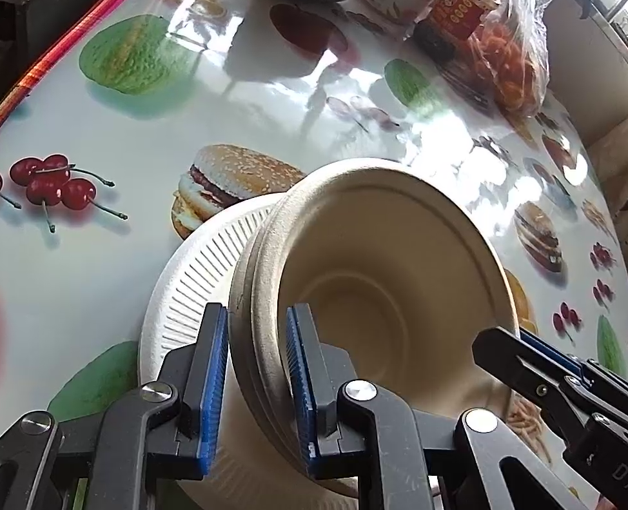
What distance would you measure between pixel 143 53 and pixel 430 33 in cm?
35.7

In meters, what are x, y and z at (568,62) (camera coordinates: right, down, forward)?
(0.560, -0.377, 0.640)

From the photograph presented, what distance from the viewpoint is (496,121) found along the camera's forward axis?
0.447 meters

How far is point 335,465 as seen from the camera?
72mm

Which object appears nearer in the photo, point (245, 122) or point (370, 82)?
point (245, 122)

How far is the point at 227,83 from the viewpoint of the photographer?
0.823ft

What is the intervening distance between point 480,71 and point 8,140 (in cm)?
52.7

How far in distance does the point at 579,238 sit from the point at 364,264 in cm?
41.5

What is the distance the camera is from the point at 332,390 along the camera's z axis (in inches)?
3.37

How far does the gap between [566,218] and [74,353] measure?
1.727 feet

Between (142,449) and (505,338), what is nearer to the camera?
(142,449)

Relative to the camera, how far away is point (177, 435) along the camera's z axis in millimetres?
72

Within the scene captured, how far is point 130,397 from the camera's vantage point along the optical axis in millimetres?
75

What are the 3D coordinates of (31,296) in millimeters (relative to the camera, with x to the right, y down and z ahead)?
(-123, 22, 143)

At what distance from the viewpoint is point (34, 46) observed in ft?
0.979

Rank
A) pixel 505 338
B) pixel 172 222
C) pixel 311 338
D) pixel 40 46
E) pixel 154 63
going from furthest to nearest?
1. pixel 40 46
2. pixel 154 63
3. pixel 172 222
4. pixel 505 338
5. pixel 311 338

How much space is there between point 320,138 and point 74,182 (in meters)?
0.166

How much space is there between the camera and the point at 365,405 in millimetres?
80

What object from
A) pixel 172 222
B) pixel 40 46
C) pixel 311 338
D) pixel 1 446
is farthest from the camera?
pixel 40 46

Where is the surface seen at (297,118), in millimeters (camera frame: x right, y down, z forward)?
(-10, -95, 267)

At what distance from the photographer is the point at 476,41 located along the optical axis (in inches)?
17.74

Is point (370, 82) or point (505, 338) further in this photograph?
point (370, 82)

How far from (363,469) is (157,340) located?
97 mm
